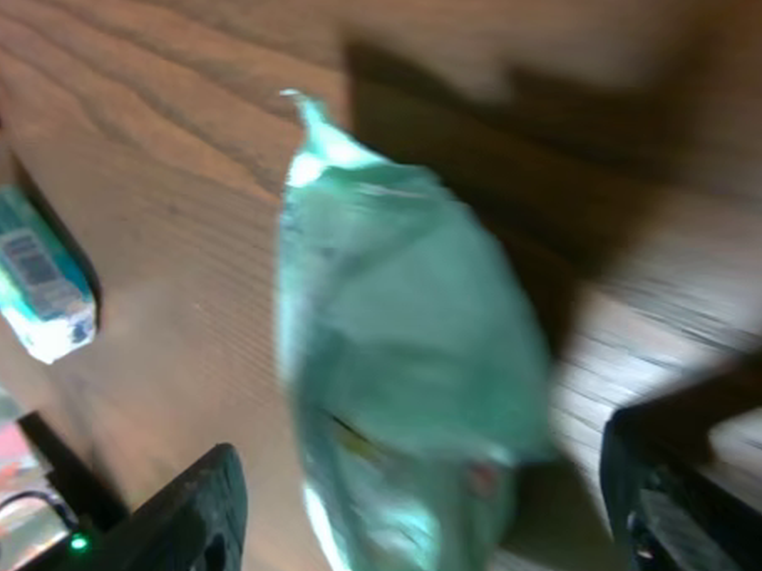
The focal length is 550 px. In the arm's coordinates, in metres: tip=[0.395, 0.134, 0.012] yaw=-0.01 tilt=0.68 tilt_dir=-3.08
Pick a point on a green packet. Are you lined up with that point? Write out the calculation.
Green packet: pixel (32, 278)
Where the gripper would land, going straight down: (407, 478)
Offset right in the picture ≈ -0.226 m
Offset up in the picture ≈ -0.038 m, after correcting for the viewing angle (in raw pixels, the point is above the landing spot)
Picture right, in the arm's axes = (cos(yaw), sin(yaw)) = (cos(-0.01), sin(-0.01)) = (1.000, -0.010)
Picture up, in the arm's axes = (-sin(yaw), cos(yaw)) = (0.010, 1.000)
Move = offset right * picture right + offset up * picture up = -0.226 * (1.000, -0.010) + (-0.038) * (0.010, 1.000) = (-0.226, -0.036) m
New position = tip + move = (0.395, 0.134) + (-0.226, -0.036) = (0.169, 0.098) m
Distance to move = sqrt((-0.226)^2 + (-0.036)^2) = 0.229 m
Lined up (within 0.02 m)? 0.229 >= 0.02, so no
